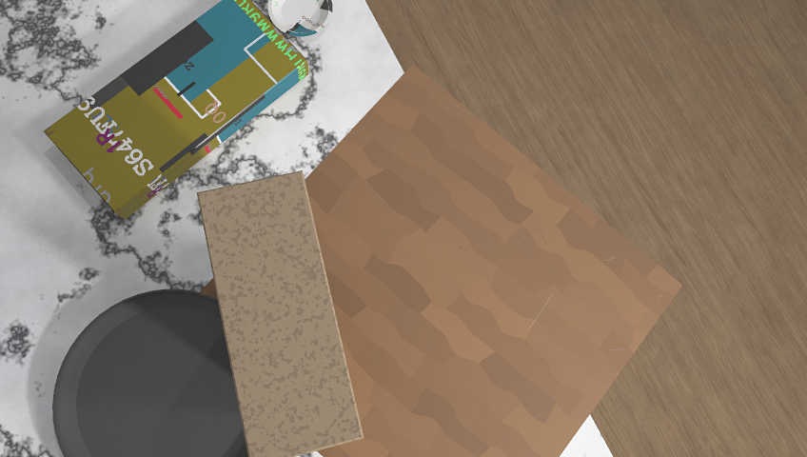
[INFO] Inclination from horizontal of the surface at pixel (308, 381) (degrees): 0°
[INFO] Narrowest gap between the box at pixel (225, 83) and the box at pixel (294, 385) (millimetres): 107 millimeters
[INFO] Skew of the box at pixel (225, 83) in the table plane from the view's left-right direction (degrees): 43°
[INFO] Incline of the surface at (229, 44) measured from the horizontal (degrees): 0°
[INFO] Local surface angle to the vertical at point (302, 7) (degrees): 90°
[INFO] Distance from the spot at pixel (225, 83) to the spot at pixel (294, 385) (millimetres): 329 millimeters
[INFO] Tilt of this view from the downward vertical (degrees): 13°
